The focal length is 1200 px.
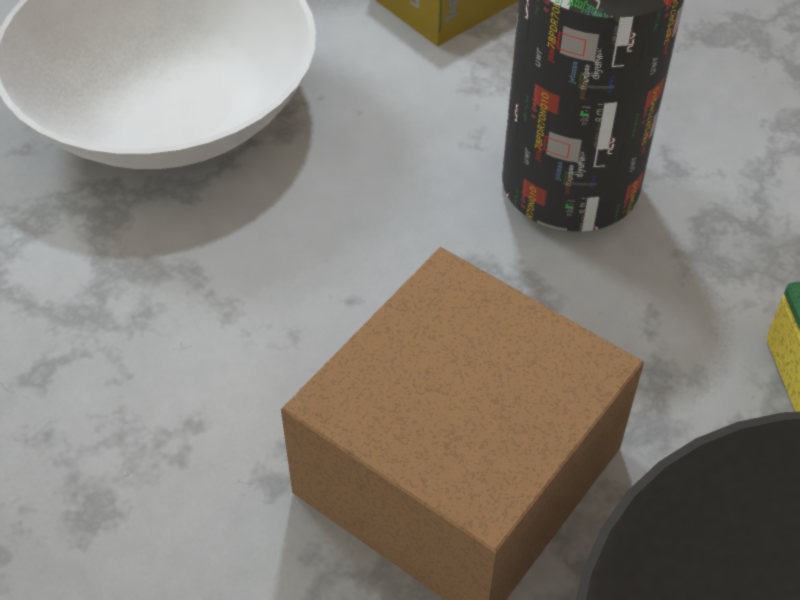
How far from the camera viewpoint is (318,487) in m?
0.441

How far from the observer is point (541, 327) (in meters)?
0.437

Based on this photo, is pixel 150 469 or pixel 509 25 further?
pixel 509 25

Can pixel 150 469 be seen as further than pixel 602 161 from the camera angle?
No

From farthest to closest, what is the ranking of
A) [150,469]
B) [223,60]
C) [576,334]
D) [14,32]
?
1. [223,60]
2. [14,32]
3. [150,469]
4. [576,334]

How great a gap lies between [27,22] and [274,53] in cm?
12.0

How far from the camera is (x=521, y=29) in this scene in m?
0.480

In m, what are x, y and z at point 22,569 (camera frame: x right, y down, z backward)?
(-0.139, 0.099, -0.442)

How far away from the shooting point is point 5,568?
0.443m

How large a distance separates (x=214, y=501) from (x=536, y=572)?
0.409 ft

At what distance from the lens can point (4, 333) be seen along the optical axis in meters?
0.510

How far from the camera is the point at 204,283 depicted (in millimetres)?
527

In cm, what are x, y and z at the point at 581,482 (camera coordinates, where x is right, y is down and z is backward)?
(6.7, 6.7, -44.3)

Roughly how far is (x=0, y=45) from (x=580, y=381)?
1.056ft

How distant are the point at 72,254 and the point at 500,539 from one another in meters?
0.255

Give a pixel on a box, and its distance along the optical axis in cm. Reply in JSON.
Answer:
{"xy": [459, 428], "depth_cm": 41.0}

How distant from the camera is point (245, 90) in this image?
0.598 meters

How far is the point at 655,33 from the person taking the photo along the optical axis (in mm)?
458
